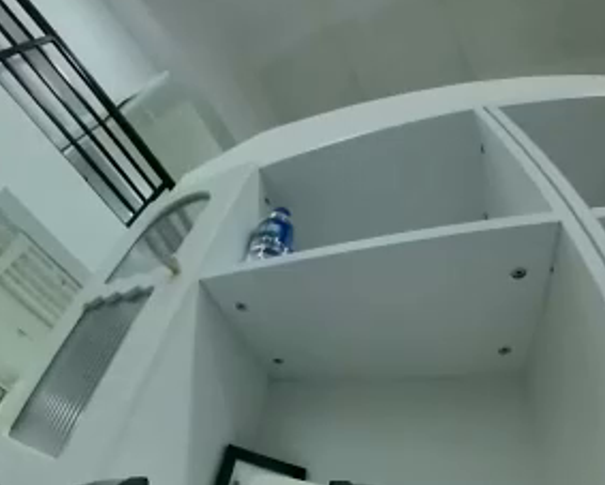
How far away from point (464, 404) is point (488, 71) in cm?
389.0

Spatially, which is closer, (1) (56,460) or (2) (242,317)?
(1) (56,460)

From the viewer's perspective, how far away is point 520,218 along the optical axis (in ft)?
0.931

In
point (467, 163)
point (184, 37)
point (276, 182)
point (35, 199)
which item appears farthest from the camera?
point (184, 37)

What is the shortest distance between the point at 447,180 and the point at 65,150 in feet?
7.631

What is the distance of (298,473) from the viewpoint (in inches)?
13.89

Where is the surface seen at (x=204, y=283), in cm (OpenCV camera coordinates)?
(-12.2, 4.8, 38.9)

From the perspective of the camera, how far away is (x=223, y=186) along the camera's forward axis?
0.587 meters

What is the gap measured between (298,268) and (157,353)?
176 mm

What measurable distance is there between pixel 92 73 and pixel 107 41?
0.510 metres

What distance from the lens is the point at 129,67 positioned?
2.764 m

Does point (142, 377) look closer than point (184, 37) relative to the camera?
Yes

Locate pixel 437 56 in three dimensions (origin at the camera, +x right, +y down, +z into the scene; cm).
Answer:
(139.8, -192.4, 324.1)

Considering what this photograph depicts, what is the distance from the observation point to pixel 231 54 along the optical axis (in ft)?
10.926

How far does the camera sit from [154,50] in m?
3.122

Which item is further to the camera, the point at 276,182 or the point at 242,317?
the point at 276,182

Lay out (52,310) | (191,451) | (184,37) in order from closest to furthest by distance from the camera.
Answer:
(191,451)
(52,310)
(184,37)

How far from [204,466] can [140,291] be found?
25.2 centimetres

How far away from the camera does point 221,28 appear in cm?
315.3

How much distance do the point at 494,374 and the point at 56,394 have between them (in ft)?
1.889

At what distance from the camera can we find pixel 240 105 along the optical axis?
142.81 inches

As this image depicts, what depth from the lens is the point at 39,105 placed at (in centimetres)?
178.3

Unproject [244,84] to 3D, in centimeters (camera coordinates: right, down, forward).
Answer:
(-57.6, -176.4, 352.7)
